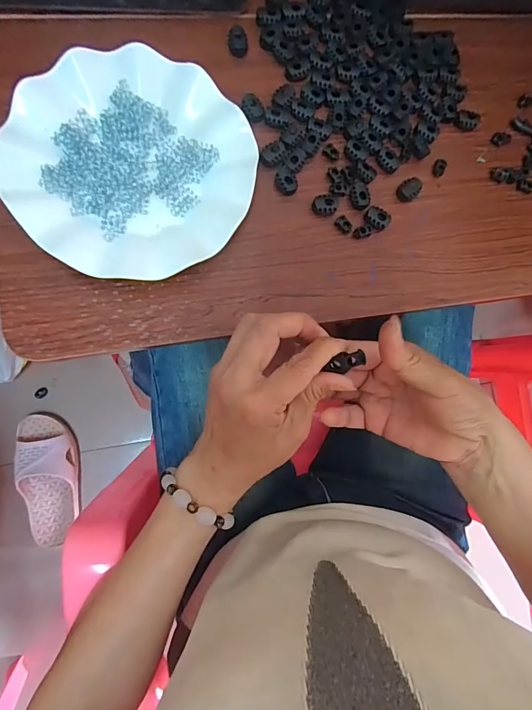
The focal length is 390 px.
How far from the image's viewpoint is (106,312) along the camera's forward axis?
12.31 inches

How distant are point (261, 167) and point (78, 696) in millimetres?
408

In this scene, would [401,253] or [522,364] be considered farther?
[522,364]

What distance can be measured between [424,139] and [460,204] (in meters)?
0.067

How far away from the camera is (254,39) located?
34.9 cm

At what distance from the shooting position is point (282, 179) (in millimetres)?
332

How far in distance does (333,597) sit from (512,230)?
1.154ft

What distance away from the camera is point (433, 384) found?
25.1 centimetres

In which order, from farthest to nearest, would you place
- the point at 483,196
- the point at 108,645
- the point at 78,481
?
the point at 78,481, the point at 483,196, the point at 108,645

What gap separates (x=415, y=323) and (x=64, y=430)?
0.645 m

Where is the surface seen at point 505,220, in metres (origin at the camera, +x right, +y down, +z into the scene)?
(0.225, -0.127, 0.370)

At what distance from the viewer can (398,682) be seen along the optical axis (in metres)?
0.174

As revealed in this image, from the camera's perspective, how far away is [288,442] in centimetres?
26.4

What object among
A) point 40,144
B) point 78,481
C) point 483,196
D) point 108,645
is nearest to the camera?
point 108,645

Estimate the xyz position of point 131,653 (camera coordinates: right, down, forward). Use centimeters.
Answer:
(-8.9, 19.9, 26.1)

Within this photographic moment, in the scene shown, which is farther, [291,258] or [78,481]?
[78,481]

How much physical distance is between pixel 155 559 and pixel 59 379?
608 millimetres

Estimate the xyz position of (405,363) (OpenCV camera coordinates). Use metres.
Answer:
(0.088, 0.005, 0.248)

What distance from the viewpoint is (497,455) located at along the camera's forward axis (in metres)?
0.274

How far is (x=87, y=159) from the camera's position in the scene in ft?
1.006

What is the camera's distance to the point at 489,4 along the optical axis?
365 millimetres

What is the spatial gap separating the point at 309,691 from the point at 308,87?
424mm

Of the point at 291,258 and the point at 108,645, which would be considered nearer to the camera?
the point at 108,645
